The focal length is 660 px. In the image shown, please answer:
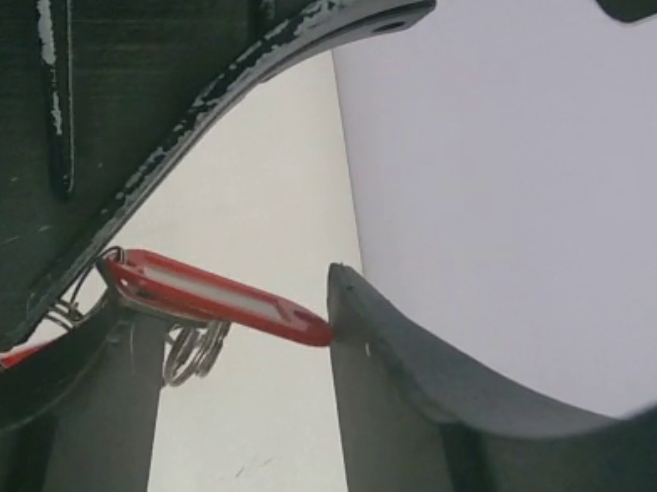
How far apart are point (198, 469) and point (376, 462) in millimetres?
438

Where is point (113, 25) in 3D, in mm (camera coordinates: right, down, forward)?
(-38, -39, 110)

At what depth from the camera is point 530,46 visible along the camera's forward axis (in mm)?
670

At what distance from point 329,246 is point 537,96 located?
26.2cm

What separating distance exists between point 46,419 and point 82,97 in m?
0.066

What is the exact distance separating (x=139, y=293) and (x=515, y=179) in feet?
2.063

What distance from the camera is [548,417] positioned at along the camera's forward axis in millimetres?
70

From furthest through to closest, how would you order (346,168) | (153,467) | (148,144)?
(346,168) → (153,467) → (148,144)

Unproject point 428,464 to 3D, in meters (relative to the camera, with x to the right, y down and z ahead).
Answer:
(0.010, 0.022, 0.070)

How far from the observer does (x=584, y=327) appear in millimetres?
697

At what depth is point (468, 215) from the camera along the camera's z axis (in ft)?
2.402

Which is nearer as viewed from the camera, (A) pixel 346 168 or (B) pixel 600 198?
(B) pixel 600 198

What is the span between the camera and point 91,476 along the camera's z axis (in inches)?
3.18

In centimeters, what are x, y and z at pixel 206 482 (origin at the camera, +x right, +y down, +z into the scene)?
(-9.5, 18.2, 50.8)

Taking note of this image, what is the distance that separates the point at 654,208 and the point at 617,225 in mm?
35

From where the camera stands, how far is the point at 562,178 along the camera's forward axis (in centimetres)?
68.0

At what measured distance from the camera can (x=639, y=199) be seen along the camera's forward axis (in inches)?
25.65

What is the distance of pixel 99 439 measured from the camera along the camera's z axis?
0.279 ft

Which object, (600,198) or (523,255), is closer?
(600,198)

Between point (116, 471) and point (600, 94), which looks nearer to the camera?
point (116, 471)

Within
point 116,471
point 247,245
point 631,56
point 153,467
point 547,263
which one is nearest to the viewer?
point 116,471

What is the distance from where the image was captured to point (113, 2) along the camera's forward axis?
4.28 inches

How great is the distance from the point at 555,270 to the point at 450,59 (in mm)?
246
